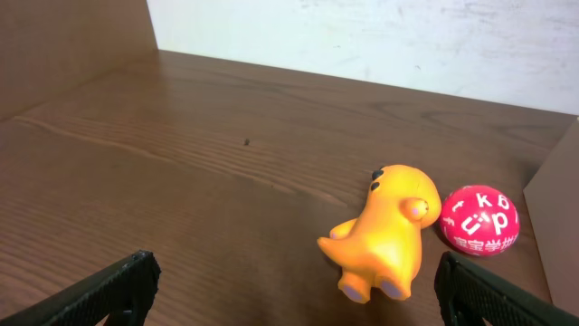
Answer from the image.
Which way would a fan aimed from the orange dinosaur at pixel (x=373, y=245) at the red ball at pixel (x=479, y=216) push the air, right or left as seen by the camera? Format: JSON
Answer:
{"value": "right"}
Passing an item from the spot of the orange dinosaur at pixel (x=373, y=245) to the spot of the red ball at pixel (x=479, y=216), which image direction does it move: right or left? Format: JSON
Answer:
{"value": "right"}
